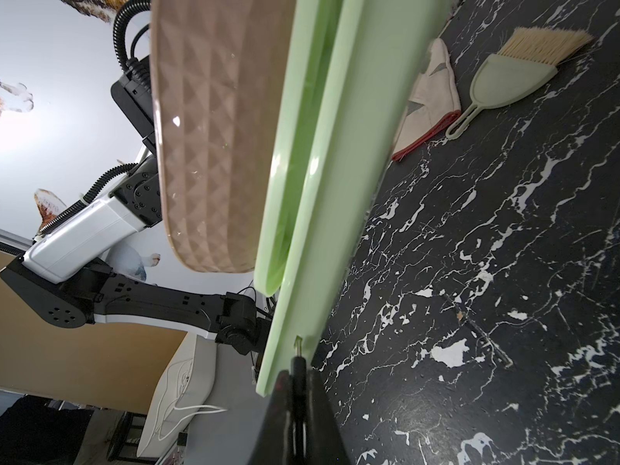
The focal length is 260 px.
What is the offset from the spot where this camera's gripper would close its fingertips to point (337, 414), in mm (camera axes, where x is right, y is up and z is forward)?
(40, -187, 269)

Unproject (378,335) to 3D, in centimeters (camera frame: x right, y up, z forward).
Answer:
(9.5, -13.5, 36.4)

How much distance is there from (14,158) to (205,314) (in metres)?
0.573

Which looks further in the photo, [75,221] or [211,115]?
[75,221]

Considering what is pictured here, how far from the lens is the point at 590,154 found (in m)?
0.263

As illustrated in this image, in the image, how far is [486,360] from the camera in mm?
255

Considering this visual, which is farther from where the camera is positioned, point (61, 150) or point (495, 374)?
point (61, 150)

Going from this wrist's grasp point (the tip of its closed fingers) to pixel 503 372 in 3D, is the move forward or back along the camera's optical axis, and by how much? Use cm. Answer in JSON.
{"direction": "forward", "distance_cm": 14.7}

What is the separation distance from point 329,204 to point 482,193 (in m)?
0.333

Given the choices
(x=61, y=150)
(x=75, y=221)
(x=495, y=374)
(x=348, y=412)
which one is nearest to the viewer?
(x=495, y=374)

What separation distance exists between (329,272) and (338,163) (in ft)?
0.119

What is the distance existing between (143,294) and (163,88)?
0.424 meters

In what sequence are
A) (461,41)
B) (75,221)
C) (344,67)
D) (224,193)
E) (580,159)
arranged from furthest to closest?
(461,41)
(75,221)
(580,159)
(224,193)
(344,67)

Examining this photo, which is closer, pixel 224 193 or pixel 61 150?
pixel 224 193

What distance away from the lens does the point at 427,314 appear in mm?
321

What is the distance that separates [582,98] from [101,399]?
1.658 meters

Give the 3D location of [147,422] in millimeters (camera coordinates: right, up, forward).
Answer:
(-524, -571, 812)

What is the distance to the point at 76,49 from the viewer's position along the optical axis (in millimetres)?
514

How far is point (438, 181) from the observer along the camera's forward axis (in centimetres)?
40.0

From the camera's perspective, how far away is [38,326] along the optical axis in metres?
0.898

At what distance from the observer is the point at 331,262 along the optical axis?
90mm

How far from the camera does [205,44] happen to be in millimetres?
73

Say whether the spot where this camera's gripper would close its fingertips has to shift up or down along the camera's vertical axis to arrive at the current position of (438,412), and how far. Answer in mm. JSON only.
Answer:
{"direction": "down", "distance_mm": 121}

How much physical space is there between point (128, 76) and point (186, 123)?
21.6 centimetres

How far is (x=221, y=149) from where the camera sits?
0.085 meters

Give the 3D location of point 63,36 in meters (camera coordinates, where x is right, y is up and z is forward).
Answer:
(-0.487, 0.361, 0.502)

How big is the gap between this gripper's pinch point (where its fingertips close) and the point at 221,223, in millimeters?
64
